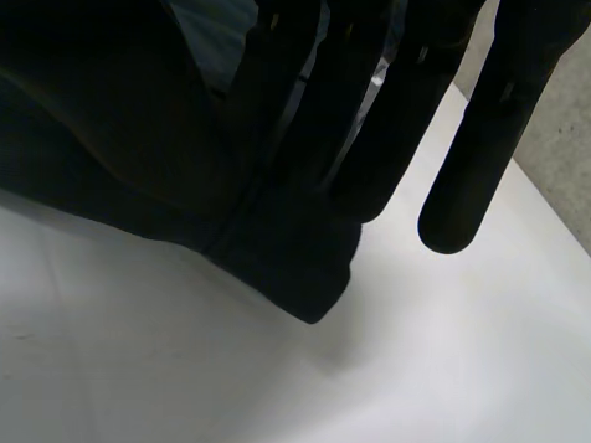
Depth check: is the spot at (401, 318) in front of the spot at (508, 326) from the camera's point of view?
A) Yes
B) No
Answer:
A)
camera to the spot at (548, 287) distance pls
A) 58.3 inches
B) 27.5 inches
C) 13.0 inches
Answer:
C)
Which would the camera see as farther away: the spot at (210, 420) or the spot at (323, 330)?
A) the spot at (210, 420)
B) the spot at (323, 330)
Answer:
B)
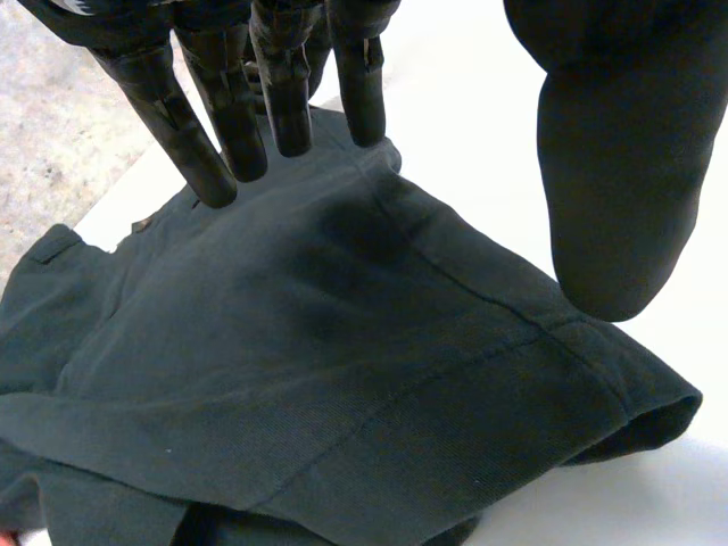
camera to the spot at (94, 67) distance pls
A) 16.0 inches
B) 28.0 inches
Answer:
B)
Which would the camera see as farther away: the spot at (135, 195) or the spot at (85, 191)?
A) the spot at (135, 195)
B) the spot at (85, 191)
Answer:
B)
